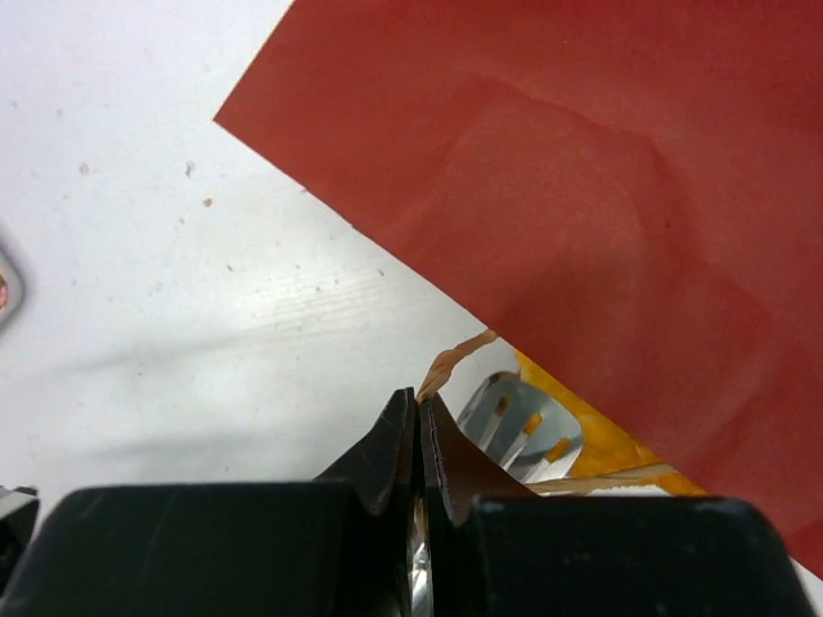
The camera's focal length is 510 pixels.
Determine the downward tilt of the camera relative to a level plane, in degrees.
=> 75
